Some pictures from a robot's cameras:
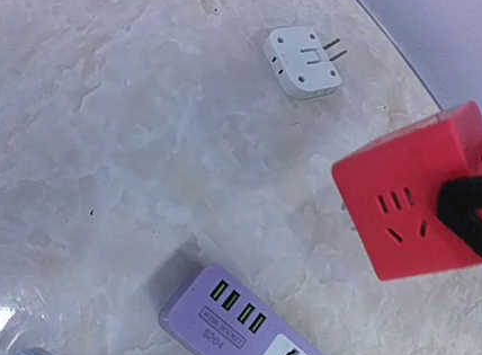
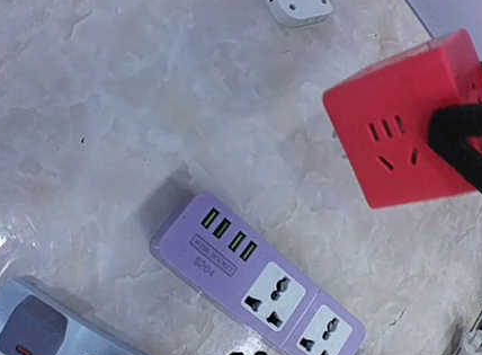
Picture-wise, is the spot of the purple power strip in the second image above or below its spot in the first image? above
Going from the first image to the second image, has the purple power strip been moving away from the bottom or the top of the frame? the bottom
